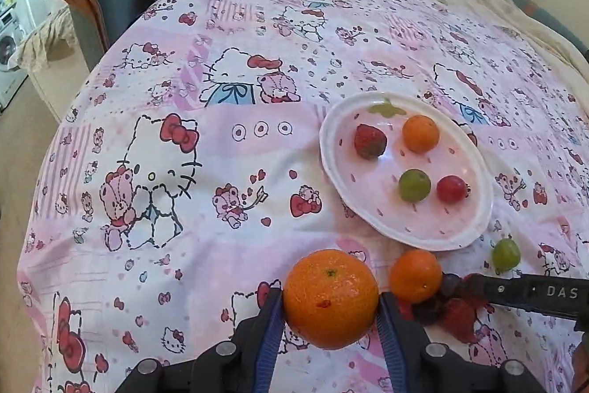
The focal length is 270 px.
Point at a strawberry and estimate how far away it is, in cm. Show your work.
Position in the image: (371, 141)
Edges: (354, 139), (386, 146)
Size in pixels = √((386 - 354)² + (146 - 139)²) = 33 px
Actual size ≈ 3.2 cm
Depth = focal length · actual size / size in pixels = 270 · 3.2 / 33 = 26.2 cm
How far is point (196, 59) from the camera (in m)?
0.255
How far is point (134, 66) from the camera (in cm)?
21.7
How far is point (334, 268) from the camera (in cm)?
10.9
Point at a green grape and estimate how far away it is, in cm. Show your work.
Position in the image: (415, 183)
Edges: (412, 169), (417, 202)
Size in pixels = √((417 - 412)² + (202 - 169)²) = 33 px
Actual size ≈ 3.2 cm
Depth = focal length · actual size / size in pixels = 270 · 3.2 / 33 = 26.2 cm
